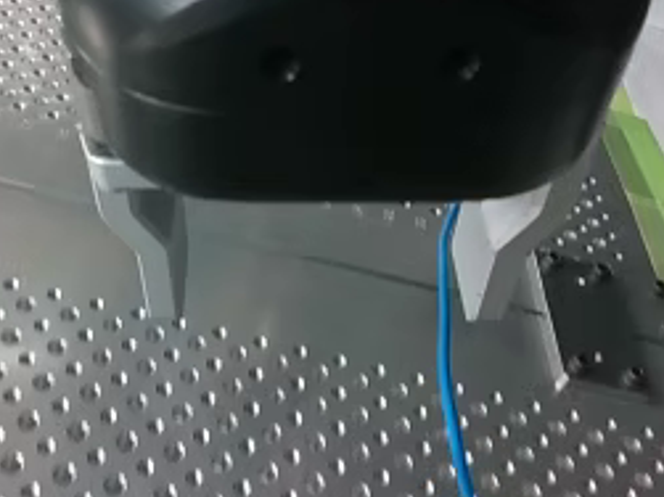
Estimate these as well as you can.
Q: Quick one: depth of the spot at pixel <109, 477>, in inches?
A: roughly 12.2 in
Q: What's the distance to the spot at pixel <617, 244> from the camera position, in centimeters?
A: roughly 53.7 cm
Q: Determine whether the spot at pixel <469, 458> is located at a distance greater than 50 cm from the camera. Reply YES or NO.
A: NO
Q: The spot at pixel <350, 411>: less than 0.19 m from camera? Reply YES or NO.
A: NO
